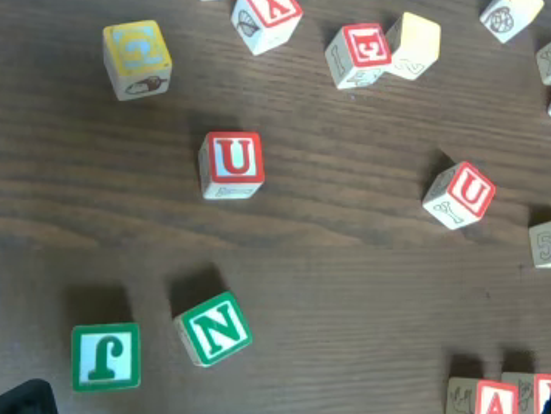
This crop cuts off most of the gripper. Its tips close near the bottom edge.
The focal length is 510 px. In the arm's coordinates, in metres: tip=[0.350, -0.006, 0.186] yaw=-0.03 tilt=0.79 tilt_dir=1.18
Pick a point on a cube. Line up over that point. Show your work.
Cube: pixel (511, 13)
Spot straight below the gripper: (171, 384)
Offset right in the image ≈ 0.233 m
Offset up in the image ≈ 0.278 m
Image right, in the arm's axes = (cos(yaw), sin(yaw)) = (cos(-0.03), sin(-0.03)) = (1.000, -0.030)
Image up, in the arm's axes = (-sin(yaw), cos(yaw)) = (0.030, 1.000)
Move = offset right * image right + offset up * image up = 0.233 * (1.000, -0.030) + 0.278 * (0.030, 1.000) = (0.241, 0.271) m
New position = tip + move = (0.350, -0.006) + (0.241, 0.271) = (0.591, 0.265) m
Length of the move = sqrt(0.241^2 + 0.271^2) = 0.363 m
Lined up before moving (within 0.02 m)? 0.363 >= 0.02, so no
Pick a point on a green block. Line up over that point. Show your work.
Green block: pixel (215, 331)
Spot straight below the gripper: (171, 384)
Offset right in the image ≈ 0.016 m
Offset up in the image ≈ 0.027 m
Image right, in the arm's axes = (cos(yaw), sin(yaw)) = (cos(-0.03), sin(-0.03)) = (1.000, -0.030)
Image up, in the arm's axes = (-sin(yaw), cos(yaw)) = (0.030, 1.000)
Move = offset right * image right + offset up * image up = 0.016 * (1.000, -0.030) + 0.027 * (0.030, 1.000) = (0.017, 0.027) m
New position = tip + move = (0.350, -0.006) + (0.017, 0.027) = (0.367, 0.021) m
Length of the move = sqrt(0.017^2 + 0.027^2) = 0.032 m
Lined up before moving (within 0.02 m)? 0.032 >= 0.02, so no
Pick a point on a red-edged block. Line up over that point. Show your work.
Red-edged block: pixel (497, 399)
Spot straight below the gripper: (171, 384)
Offset right in the image ≈ 0.189 m
Offset up in the image ≈ -0.006 m
Image right, in the arm's axes = (cos(yaw), sin(yaw)) = (cos(-0.03), sin(-0.03)) = (1.000, -0.030)
Image up, in the arm's axes = (-sin(yaw), cos(yaw)) = (0.030, 1.000)
Move = offset right * image right + offset up * image up = 0.189 * (1.000, -0.030) + (-0.006) * (0.030, 1.000) = (0.189, -0.012) m
New position = tip + move = (0.350, -0.006) + (0.189, -0.012) = (0.539, -0.018) m
Length of the move = sqrt(0.189^2 + (-0.012)^2) = 0.189 m
Lined up before moving (within 0.02 m)? 0.189 >= 0.02, so no
